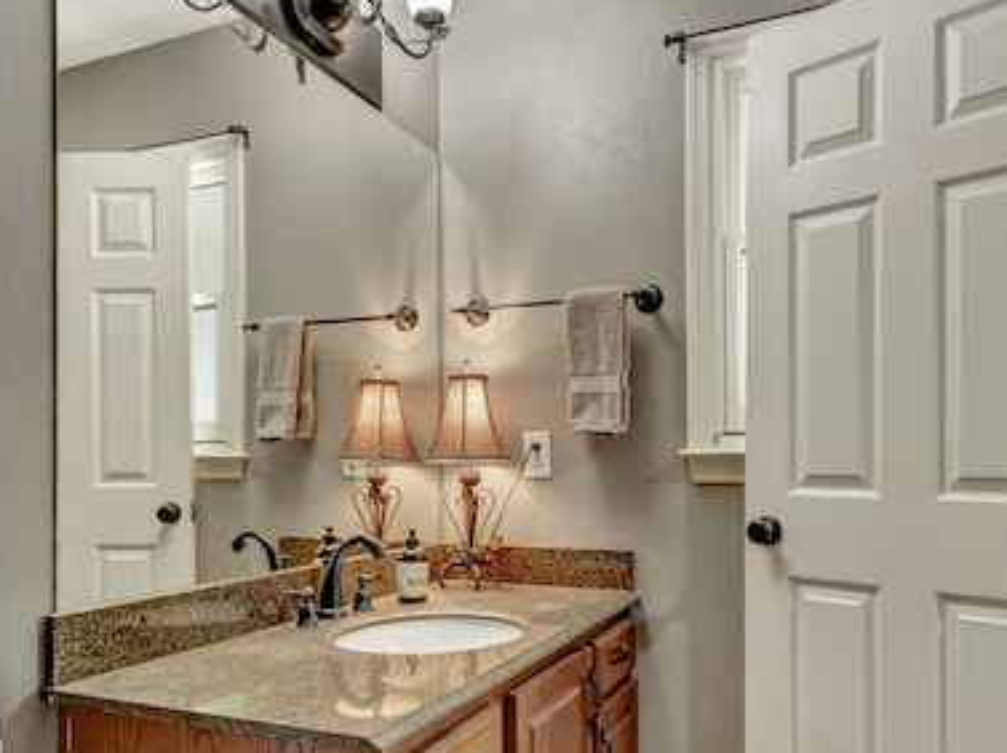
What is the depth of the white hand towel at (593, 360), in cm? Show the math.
Endpoints: (596, 289), (599, 434)
True size ~ 36.8 cm
Size in pixels = sqrt((599 - 596)**2 + (434 - 289)**2) = 145 px
Focal length ~ 800 px
Depth = focal length * true size / size in pixels = 800 * 36.8 / 145 = 203.0 cm
